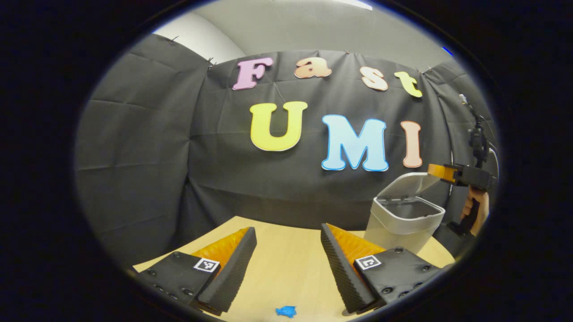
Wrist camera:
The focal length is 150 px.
Input: Of the two, the surface at (334, 115) and the surface at (174, 142), which is closest to the camera?
Output: the surface at (334, 115)
Input: Camera-to-surface at (185, 80) range?
Output: roughly 27.7 in
Input: Tell me the distance between the camera and the surface at (173, 228).
Output: roughly 27.5 in
Input: Depth to the surface at (174, 170), please.
Output: roughly 30.2 in
Input: Distance from camera to the surface at (186, 210): does it exceed 20 in? Answer yes or no.
Output: yes
Input: At what distance from the camera does the surface at (324, 148) appear?
Output: roughly 26.9 in
Input: How far apart, point to point, are the surface at (174, 142) and the surface at (174, 170)?
Output: roughly 8.5 in
